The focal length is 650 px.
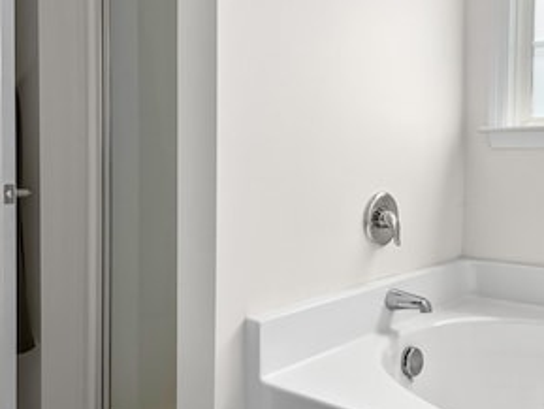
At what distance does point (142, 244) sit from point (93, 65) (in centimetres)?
61

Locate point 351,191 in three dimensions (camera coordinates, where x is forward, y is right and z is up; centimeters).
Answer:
(164, 20, 3)

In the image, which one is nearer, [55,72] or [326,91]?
[326,91]

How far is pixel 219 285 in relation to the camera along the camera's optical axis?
135cm

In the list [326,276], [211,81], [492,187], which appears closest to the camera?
[211,81]

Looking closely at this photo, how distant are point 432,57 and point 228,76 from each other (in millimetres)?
807

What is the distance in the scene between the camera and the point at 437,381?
1.69m

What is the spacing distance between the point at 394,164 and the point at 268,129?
49 cm

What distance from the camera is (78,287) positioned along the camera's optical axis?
2296 millimetres

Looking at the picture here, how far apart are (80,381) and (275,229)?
47.2 inches

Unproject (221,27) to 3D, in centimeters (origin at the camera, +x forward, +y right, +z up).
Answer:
(131, -10, 35)

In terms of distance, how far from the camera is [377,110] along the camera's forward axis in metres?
1.70

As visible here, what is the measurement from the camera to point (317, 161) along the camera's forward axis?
1534 mm

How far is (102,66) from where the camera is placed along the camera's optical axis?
2.24 m

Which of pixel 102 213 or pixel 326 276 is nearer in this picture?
pixel 326 276

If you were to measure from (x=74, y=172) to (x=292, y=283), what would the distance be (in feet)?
3.50

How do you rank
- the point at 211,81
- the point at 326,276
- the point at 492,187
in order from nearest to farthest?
1. the point at 211,81
2. the point at 326,276
3. the point at 492,187

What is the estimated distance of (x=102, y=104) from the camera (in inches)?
88.7

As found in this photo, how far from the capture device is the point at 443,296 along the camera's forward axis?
1.92 m

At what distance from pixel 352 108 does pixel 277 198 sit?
35 cm

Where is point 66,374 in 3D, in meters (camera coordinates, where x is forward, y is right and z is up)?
(2.29, -0.66, -0.55)

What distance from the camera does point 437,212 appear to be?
1.96m

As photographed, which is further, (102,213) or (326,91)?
(102,213)
